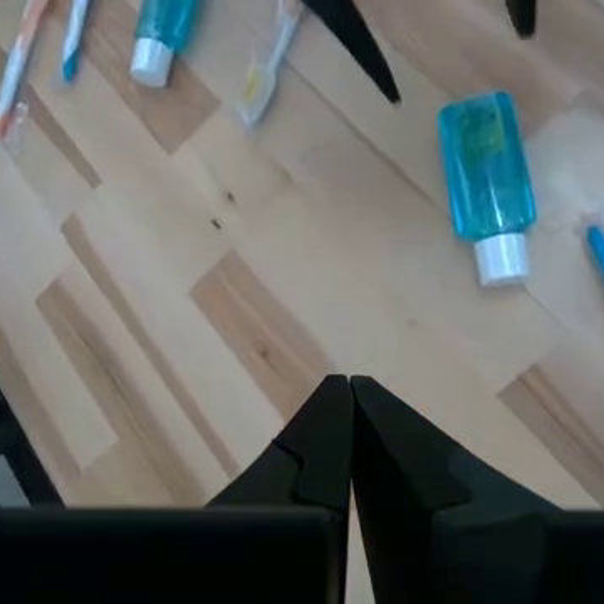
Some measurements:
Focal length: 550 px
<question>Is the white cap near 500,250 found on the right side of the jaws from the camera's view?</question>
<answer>yes</answer>
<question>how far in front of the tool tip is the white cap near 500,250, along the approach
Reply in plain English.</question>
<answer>To be level with the white cap near 500,250, the gripper must still advance 14.4 cm.</answer>
